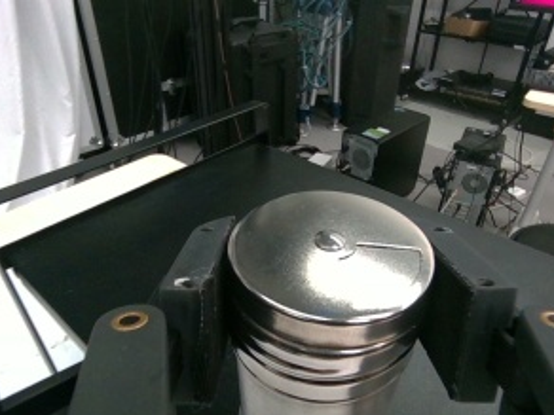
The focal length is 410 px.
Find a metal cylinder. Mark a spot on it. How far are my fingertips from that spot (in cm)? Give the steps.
Where the fingertips would meet: pixel (313, 250), depth ≈ 11.2 cm
Metal cylinder: pixel (332, 256), depth ≈ 7.9 cm
Forward = object depth − fingertip depth = 7.9 − 11.2 = -3.3 cm
Right of the fingertips ≈ 0.1 cm
Down from the fingertips ≈ -0.1 cm
Total distance = √(forward² + right² + down²) = √((-3.3)² + 0.1² + (-0.1)²) = 3.3 cm
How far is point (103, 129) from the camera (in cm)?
184.5
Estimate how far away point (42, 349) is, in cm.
24.9
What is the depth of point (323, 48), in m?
2.12
